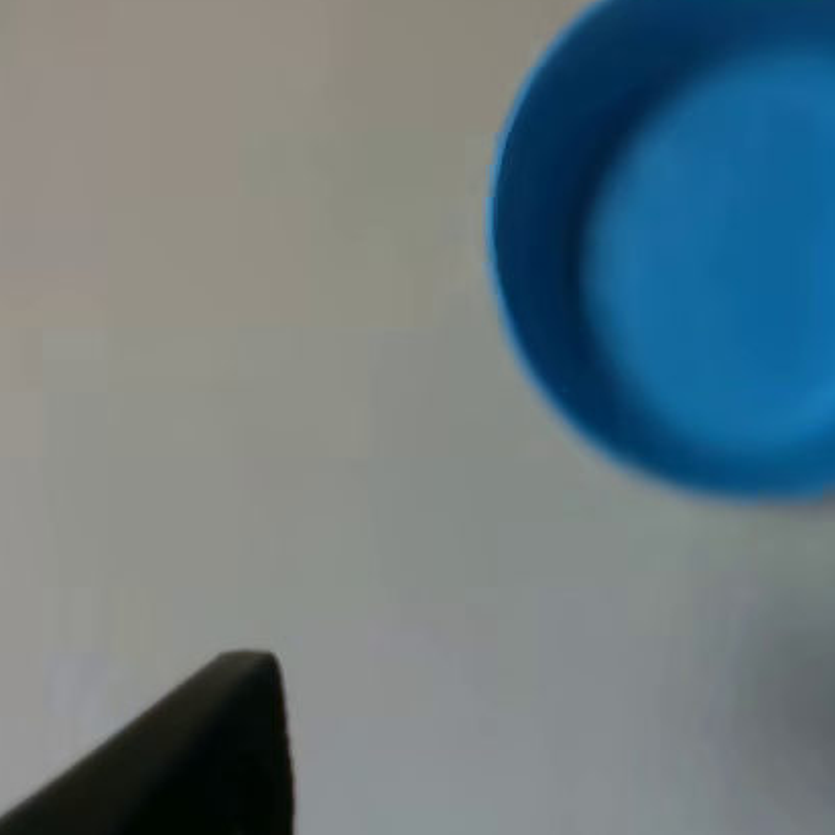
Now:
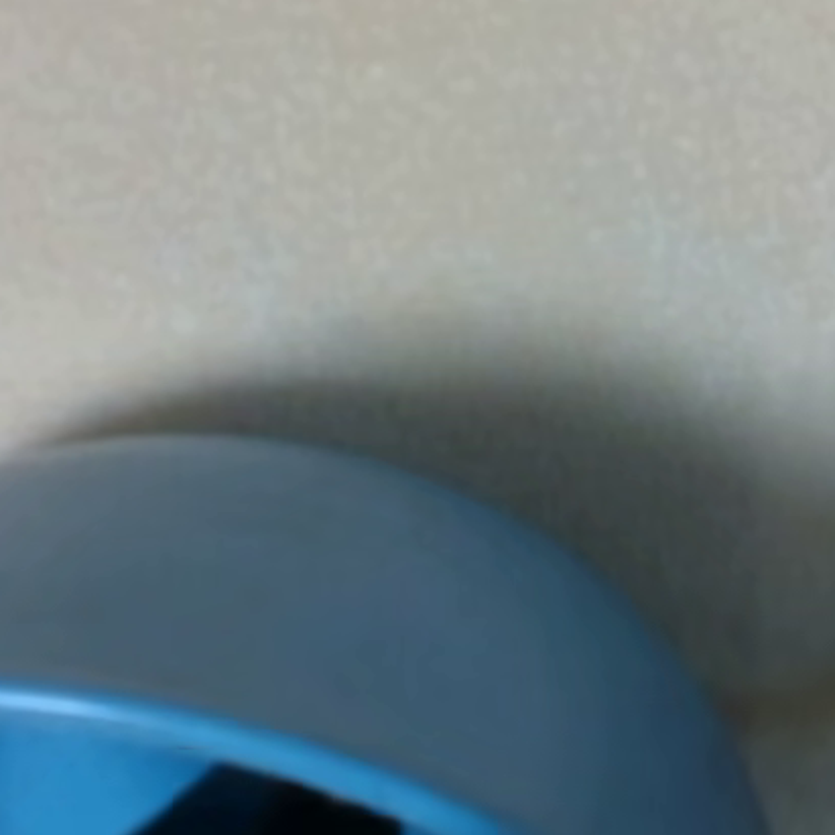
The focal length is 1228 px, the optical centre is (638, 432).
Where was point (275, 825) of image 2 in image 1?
on the gripper
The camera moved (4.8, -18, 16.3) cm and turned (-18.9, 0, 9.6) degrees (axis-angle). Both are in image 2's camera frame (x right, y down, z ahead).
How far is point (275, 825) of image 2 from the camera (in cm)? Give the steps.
Match in image 1: it moves with the camera, so can't triangulate
Estimated depth ≈ 9.1 cm
